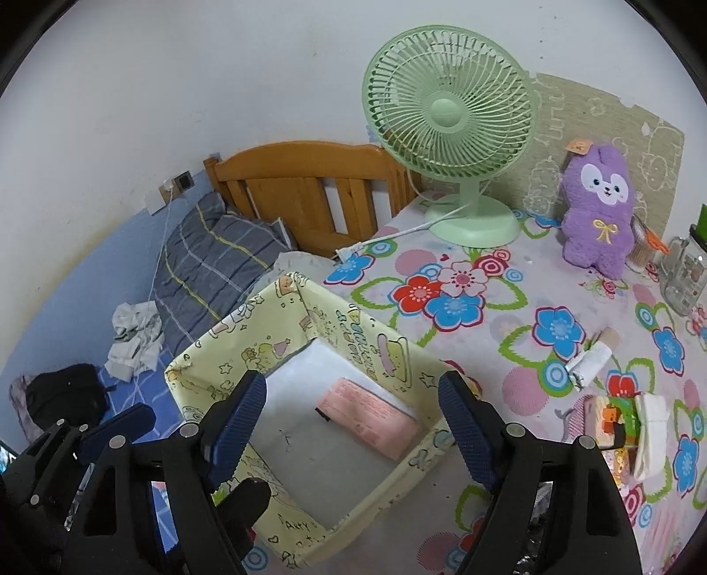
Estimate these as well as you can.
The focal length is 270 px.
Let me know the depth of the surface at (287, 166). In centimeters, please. 72.8 centimeters
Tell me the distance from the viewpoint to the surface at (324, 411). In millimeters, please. 240 millimeters
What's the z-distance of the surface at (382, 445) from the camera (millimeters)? 205 millimeters
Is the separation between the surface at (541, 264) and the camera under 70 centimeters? yes
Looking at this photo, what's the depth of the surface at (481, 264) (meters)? 0.362 meters
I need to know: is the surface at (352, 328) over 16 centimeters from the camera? yes
